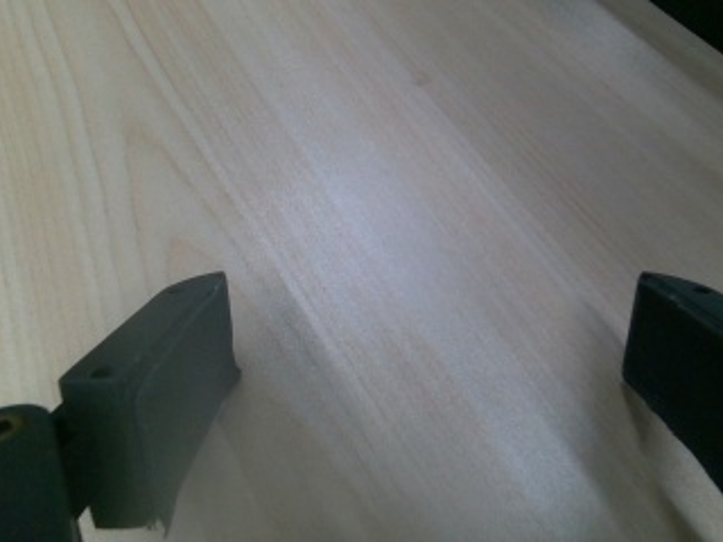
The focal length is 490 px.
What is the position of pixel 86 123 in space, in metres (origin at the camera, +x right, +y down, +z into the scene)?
(-0.077, -0.042, 0.141)

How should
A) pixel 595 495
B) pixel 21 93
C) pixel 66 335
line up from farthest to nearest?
pixel 21 93
pixel 66 335
pixel 595 495

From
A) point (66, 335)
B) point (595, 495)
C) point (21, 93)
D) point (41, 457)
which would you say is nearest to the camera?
point (41, 457)

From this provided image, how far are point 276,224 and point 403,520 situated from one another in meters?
0.071

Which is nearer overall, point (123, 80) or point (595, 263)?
point (595, 263)

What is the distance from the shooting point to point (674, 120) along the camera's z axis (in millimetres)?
129

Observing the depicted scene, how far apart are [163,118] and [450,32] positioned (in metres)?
0.090

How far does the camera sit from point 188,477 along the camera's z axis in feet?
0.309

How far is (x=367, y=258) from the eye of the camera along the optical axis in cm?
11.4

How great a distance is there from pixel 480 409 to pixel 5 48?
0.583ft

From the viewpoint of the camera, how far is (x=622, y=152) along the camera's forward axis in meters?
0.125

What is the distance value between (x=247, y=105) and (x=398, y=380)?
0.295ft

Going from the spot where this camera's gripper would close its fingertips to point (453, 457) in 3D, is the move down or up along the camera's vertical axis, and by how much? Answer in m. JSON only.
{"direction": "down", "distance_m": 0.029}

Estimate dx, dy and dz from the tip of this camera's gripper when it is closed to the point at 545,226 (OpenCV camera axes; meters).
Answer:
(0.030, -0.017, 0.004)

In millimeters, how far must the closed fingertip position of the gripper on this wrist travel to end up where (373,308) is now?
12

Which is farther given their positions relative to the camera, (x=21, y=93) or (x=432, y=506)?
(x=21, y=93)

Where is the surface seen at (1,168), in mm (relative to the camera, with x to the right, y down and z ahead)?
(-95, -27, 134)

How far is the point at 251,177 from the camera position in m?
0.128

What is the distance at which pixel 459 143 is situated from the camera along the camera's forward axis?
0.129 m

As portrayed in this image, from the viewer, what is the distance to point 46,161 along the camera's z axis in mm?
134

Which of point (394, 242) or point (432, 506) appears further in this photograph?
point (394, 242)

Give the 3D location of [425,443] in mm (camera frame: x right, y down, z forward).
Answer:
(12, 33, 94)

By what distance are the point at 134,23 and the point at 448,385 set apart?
15.1 centimetres

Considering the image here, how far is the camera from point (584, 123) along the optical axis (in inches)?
5.12

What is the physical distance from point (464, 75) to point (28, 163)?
122mm

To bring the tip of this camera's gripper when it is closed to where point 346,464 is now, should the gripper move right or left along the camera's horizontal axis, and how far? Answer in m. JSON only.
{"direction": "left", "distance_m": 0.017}

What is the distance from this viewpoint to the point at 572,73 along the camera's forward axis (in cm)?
14.0
